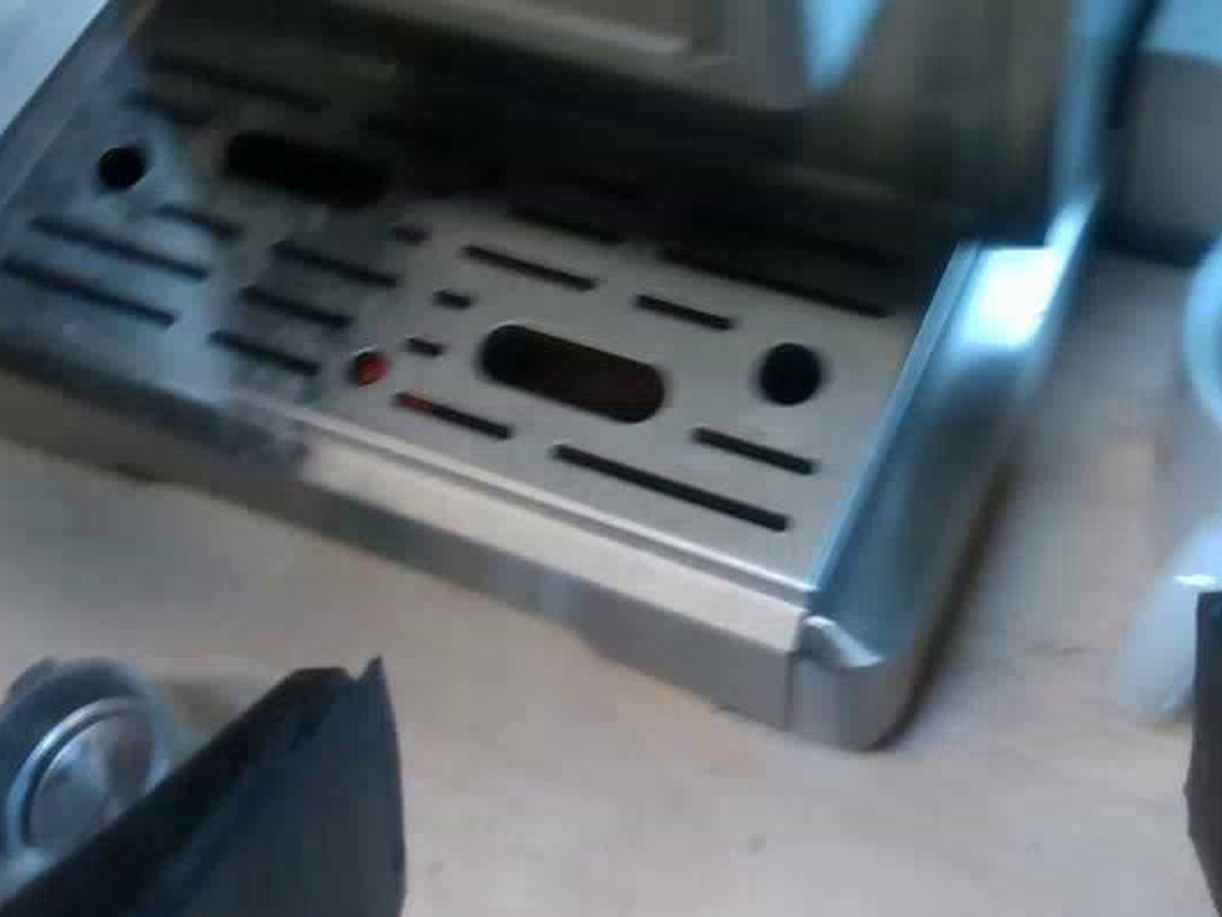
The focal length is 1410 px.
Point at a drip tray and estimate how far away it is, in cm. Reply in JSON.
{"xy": [707, 441], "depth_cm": 35.8}
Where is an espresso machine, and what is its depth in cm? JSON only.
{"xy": [577, 221], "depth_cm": 39.7}
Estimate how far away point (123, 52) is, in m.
0.454
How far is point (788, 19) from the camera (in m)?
0.170
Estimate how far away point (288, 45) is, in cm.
44.2
